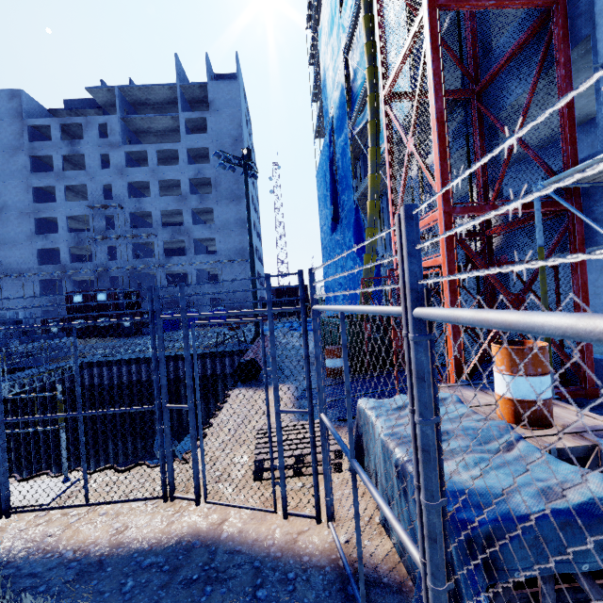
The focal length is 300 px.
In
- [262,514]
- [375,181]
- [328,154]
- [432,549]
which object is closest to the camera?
[432,549]

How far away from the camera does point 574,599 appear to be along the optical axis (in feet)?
6.45

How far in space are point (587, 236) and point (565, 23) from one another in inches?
163

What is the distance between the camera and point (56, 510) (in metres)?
3.84

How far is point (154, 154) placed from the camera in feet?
130

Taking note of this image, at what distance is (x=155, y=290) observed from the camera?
12.4 ft

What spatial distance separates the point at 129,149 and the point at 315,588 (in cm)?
4889

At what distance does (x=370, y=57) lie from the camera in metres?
11.2

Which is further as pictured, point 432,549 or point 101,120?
point 101,120

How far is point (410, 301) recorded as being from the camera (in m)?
1.16

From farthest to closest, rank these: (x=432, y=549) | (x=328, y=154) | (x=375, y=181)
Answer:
(x=328, y=154) → (x=375, y=181) → (x=432, y=549)

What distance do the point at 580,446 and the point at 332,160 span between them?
70.0ft

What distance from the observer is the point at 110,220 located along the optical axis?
141 feet

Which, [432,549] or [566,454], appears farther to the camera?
[566,454]

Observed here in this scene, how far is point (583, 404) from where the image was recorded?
5832 mm

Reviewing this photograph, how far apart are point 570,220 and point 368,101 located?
850 cm

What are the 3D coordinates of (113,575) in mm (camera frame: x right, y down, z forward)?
(-1744, 2539, 2797)

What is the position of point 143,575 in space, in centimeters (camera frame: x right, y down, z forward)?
(-145, 252, 277)

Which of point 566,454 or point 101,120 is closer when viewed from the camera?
point 566,454

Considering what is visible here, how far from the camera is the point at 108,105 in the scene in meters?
42.8

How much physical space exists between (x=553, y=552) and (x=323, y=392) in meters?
1.95

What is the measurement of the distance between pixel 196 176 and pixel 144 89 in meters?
13.8

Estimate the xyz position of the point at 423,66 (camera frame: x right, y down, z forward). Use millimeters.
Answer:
(2463, -4745, 6086)
